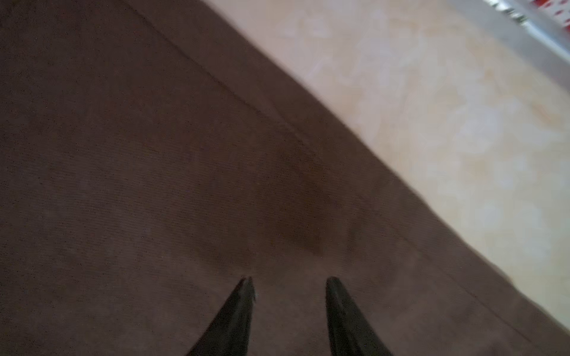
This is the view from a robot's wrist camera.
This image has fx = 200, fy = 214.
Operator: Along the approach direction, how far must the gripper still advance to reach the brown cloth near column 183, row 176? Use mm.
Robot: About 33mm, forward only.
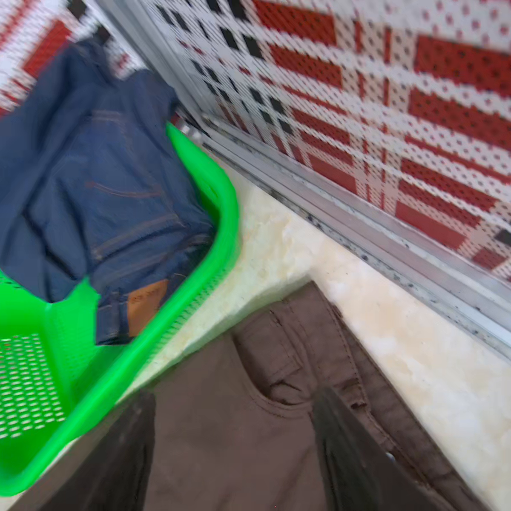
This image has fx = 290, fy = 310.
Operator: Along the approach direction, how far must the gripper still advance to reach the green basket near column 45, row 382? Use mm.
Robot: About 207mm, forward only.
